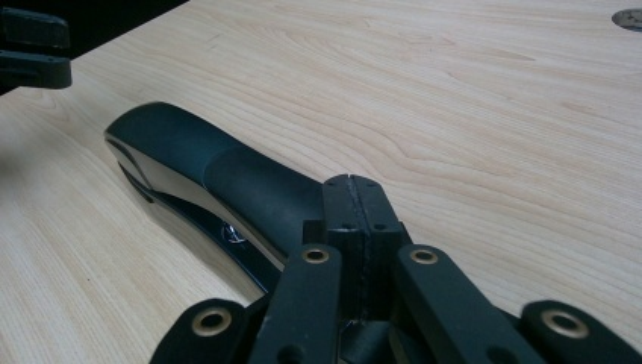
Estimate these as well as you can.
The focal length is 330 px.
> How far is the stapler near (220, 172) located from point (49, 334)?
13.8 centimeters
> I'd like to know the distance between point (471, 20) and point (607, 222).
25.4 centimeters
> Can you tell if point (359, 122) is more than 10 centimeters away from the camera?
yep
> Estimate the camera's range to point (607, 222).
18.1 centimeters
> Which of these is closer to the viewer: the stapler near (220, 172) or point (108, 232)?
the stapler near (220, 172)
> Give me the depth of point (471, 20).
34.6 centimeters
